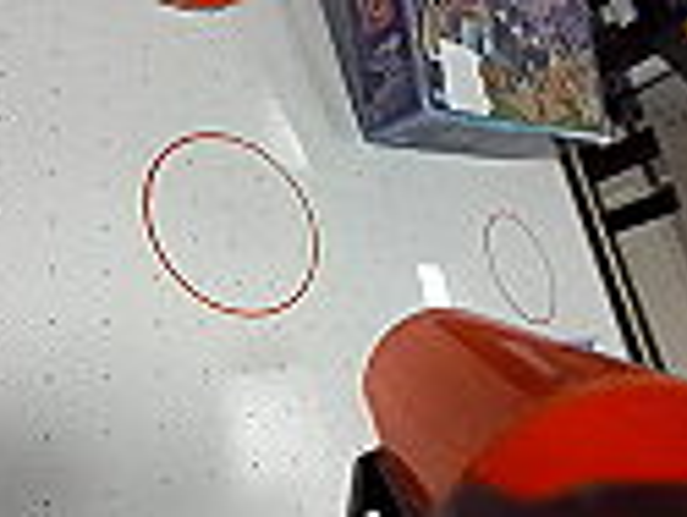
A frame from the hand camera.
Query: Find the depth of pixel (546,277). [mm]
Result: 535 millimetres
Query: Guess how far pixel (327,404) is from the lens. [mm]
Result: 294 millimetres
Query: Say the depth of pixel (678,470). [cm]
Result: 10.3 centimetres
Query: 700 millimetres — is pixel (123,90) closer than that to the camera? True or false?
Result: true
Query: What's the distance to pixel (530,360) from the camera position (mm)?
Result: 109 millimetres
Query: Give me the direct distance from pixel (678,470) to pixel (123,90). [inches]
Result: 11.4 inches
